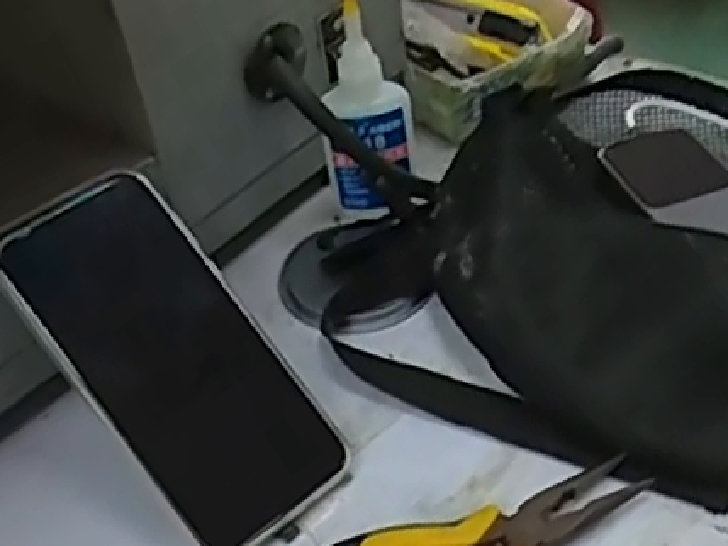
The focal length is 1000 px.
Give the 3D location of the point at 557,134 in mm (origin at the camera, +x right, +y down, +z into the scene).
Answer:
(106, -76, 546)

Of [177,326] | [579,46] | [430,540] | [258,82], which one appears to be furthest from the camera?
[579,46]

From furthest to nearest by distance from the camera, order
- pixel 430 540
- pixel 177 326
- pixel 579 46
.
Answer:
pixel 579 46, pixel 177 326, pixel 430 540

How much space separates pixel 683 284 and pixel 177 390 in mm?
219

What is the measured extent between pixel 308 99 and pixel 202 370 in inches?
6.12

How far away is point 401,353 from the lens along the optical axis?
1.576 ft

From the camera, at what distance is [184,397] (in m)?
0.419

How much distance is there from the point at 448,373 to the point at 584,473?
3.29 inches

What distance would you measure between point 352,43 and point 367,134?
0.157ft

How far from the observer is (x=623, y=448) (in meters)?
0.412

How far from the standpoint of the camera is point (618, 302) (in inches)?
16.67

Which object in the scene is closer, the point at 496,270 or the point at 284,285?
the point at 496,270

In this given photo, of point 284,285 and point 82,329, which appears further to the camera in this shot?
point 284,285

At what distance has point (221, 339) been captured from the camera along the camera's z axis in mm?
430

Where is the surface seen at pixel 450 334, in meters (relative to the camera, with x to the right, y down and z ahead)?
(0.042, 0.030, 0.484)

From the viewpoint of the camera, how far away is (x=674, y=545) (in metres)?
0.385

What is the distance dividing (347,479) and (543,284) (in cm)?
12.0

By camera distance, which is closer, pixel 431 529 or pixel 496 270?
pixel 431 529

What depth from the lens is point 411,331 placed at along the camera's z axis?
19.32 inches

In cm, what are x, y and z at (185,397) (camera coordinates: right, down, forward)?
(-7.4, 5.2, 41.9)

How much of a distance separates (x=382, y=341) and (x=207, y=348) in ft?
0.316

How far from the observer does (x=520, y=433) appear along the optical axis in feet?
1.423

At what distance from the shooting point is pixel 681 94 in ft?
1.849
